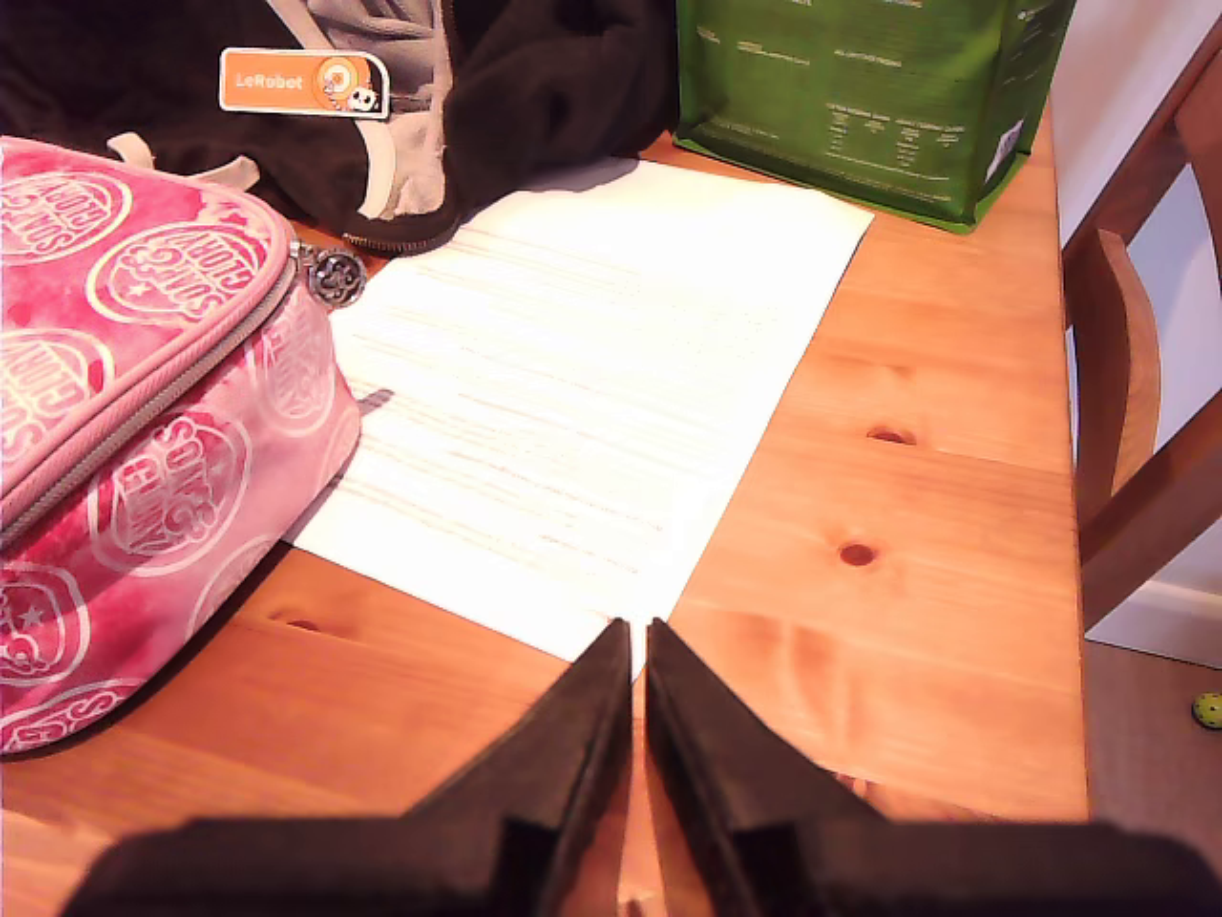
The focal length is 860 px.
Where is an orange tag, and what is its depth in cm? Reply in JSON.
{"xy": [340, 85], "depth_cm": 50.0}
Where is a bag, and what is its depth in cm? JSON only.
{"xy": [902, 106], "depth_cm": 41.3}
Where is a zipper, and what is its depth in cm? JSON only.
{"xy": [256, 316], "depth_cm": 26.8}
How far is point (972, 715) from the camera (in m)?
0.266
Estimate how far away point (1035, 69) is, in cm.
41.3
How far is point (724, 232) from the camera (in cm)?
44.3
